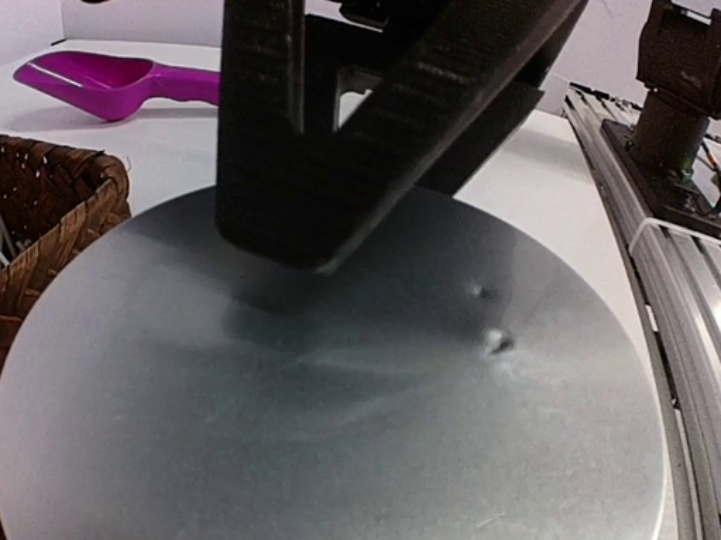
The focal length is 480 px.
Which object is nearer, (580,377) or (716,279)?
(580,377)

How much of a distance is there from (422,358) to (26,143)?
15.2cm

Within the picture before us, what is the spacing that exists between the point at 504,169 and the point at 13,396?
352 millimetres

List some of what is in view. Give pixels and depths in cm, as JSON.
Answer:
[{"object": "metal rail", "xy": [680, 267], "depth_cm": 26.3}, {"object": "silver screw lid", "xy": [342, 422], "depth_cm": 5.6}, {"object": "magenta scoop", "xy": [116, 81], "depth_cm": 33.3}]

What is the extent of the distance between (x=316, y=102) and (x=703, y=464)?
0.204 meters

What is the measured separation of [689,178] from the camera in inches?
13.78

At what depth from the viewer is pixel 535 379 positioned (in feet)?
0.211

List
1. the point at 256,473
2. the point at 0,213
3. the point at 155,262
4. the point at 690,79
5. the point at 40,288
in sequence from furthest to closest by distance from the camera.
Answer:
the point at 690,79
the point at 0,213
the point at 40,288
the point at 155,262
the point at 256,473

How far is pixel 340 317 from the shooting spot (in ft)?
0.226

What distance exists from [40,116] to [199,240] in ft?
1.296

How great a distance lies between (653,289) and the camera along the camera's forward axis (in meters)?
0.255

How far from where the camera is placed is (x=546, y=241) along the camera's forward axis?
279 millimetres

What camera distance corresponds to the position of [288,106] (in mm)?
56

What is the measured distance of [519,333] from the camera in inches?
2.79

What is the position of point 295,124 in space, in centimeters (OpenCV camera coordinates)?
(-0.8, -1.8, 5.6)

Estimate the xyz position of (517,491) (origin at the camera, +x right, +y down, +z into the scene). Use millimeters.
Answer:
(19, 26, 51)

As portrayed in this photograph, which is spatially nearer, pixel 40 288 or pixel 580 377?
pixel 580 377

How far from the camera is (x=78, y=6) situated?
1.874 ft
